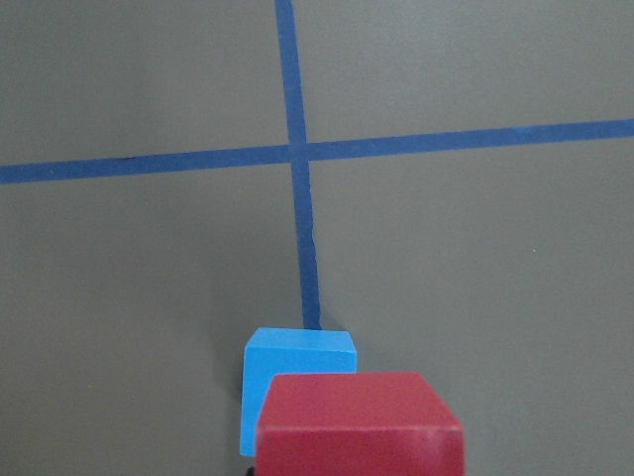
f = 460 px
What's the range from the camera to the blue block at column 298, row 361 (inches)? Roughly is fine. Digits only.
8

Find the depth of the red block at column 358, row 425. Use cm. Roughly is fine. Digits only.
12

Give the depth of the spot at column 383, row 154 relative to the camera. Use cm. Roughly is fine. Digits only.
26

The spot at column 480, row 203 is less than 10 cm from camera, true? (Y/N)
N.

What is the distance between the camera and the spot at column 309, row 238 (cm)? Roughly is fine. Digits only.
26

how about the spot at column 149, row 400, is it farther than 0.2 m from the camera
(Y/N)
Y.

